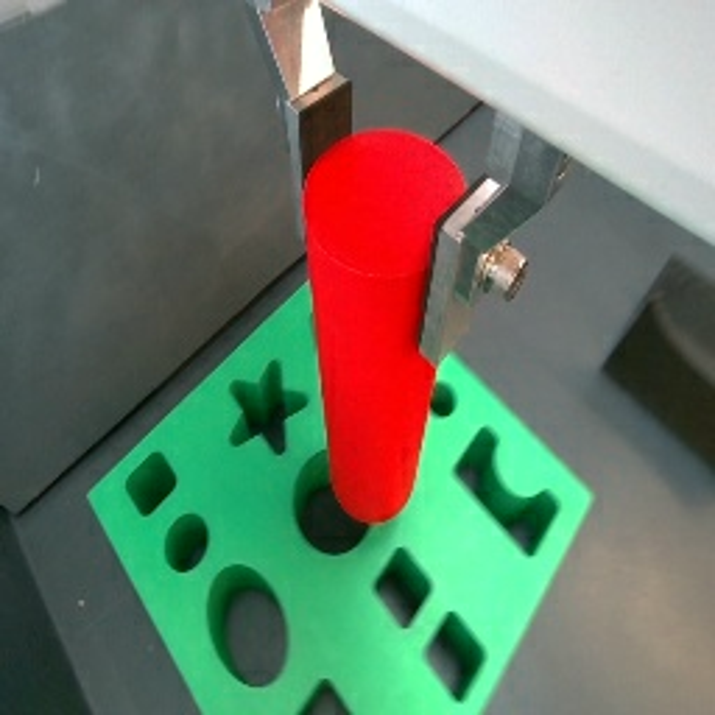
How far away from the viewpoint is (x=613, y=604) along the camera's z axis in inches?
11.78

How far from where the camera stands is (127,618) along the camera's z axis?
0.287m

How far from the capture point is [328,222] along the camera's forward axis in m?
0.128

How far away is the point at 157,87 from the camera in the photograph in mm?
334

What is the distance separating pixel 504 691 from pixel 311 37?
0.295 m

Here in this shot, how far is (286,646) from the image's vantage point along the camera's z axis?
28.1cm

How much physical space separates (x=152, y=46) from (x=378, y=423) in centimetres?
30.0

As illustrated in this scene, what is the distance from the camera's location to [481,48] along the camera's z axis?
7.1 centimetres

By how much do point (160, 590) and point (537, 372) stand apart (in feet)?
1.024

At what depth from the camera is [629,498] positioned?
0.331 meters

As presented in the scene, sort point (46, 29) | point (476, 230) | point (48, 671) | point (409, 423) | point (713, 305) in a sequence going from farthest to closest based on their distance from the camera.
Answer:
point (713, 305), point (46, 29), point (48, 671), point (409, 423), point (476, 230)

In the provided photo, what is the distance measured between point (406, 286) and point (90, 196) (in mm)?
292

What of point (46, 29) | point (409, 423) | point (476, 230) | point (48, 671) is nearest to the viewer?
point (476, 230)

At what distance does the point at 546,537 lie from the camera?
268mm

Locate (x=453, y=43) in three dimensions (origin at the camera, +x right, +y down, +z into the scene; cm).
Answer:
(1.8, -4.1, 7.4)

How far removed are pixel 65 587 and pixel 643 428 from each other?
445 mm

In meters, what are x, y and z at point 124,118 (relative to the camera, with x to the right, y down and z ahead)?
(-0.168, -0.136, 0.324)

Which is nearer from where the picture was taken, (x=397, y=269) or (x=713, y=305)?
(x=397, y=269)

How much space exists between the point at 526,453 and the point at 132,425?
29.5 centimetres

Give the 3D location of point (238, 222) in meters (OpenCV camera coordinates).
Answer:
(-0.095, -0.090, 0.377)

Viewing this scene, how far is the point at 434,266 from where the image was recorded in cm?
11.8

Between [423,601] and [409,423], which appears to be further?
[423,601]
